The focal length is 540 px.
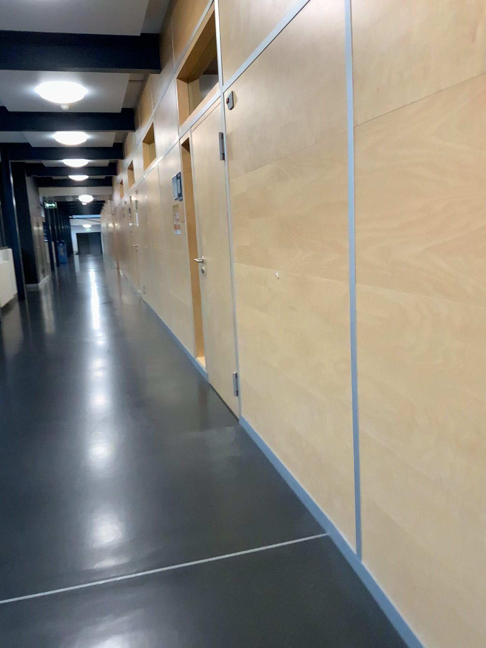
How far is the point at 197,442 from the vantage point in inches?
128

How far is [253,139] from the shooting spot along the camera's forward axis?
2.69 m

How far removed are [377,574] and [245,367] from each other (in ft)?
5.27

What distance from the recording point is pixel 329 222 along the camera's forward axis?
1.93 meters

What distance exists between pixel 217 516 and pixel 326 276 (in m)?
1.20

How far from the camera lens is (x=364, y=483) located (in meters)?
1.88

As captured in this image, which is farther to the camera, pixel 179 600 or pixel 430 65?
pixel 179 600

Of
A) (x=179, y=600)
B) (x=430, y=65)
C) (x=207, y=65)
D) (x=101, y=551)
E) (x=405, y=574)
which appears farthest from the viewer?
(x=207, y=65)

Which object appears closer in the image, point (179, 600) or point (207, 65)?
point (179, 600)

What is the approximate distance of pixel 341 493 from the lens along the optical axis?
2.07 metres

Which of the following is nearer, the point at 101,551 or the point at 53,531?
the point at 101,551

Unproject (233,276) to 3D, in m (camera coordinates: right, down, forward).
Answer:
(-0.06, -0.26, 3.40)

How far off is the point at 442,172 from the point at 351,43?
24.8 inches

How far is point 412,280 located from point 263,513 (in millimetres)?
1419

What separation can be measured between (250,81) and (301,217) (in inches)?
35.8

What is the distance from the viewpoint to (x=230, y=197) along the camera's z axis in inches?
127

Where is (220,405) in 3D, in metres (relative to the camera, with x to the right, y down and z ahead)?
(-0.16, 0.64, 3.93)

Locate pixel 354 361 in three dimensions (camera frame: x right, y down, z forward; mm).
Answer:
(389, 156, 1858)

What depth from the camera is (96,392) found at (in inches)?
168

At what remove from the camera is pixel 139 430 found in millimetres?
3469

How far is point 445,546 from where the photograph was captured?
1418 millimetres

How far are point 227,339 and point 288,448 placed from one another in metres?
1.27

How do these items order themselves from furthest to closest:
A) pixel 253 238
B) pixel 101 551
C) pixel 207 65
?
pixel 207 65, pixel 253 238, pixel 101 551
